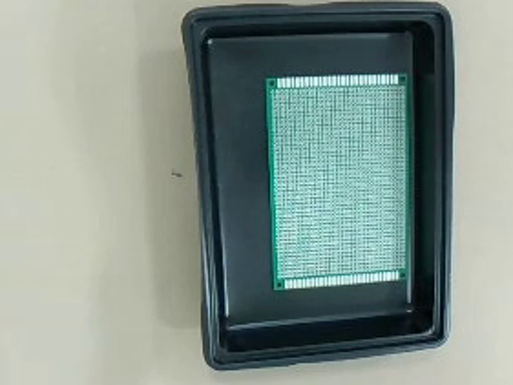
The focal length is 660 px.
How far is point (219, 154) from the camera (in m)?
0.35
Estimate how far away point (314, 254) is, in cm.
36.9
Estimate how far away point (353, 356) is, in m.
0.36
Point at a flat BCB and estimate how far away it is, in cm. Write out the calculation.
Location: (338, 181)
Endpoints: (336, 76), (344, 286)
Size in pixels = √((344 - 336)² + (286 - 76)²) = 210 px
Actual size ≈ 11.9 cm
Depth = focal length × actual size / size in pixels = 660 × 11.9 / 210 = 37.4 cm
